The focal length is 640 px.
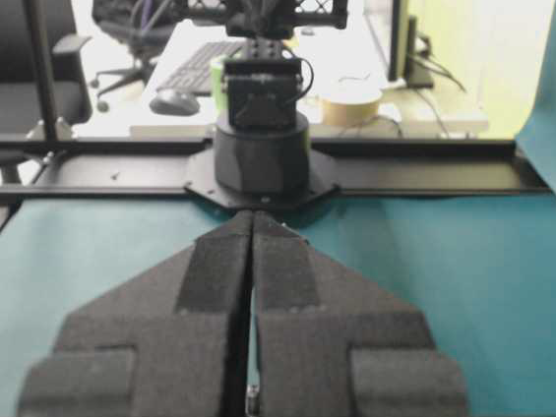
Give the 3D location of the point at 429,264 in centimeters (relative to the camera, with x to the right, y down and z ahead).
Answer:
(16.1, 5.9, 68.4)

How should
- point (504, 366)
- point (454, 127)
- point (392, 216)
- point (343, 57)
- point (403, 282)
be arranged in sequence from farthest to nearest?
point (343, 57) > point (454, 127) > point (392, 216) > point (403, 282) > point (504, 366)

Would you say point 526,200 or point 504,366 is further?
point 526,200

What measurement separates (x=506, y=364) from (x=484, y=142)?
0.463 m

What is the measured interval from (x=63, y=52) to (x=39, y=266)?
1.101 metres

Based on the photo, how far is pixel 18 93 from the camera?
1.791 m

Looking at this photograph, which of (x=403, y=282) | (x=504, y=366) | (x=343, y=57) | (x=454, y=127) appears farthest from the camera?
(x=343, y=57)

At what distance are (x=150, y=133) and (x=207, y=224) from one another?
365 millimetres

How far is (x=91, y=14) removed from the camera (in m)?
3.085

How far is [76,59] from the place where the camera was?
1.680 metres

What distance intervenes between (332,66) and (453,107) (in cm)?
30.1

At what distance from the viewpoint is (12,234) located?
2.370 ft

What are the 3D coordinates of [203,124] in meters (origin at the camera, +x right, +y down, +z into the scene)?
(-0.124, -0.140, 1.061)

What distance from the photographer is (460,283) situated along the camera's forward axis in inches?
25.75

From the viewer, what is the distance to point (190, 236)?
72.9cm

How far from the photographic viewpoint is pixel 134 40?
298.9cm

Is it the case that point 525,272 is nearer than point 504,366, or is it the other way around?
point 504,366

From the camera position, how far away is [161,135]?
1.061m

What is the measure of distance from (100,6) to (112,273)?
2.668m

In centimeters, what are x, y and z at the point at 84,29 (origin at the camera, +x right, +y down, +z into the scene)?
(-98.0, -90.8, 321.6)

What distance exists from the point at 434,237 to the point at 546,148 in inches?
9.48

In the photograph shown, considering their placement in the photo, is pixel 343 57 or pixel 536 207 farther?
pixel 343 57

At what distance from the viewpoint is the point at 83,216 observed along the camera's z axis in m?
0.761
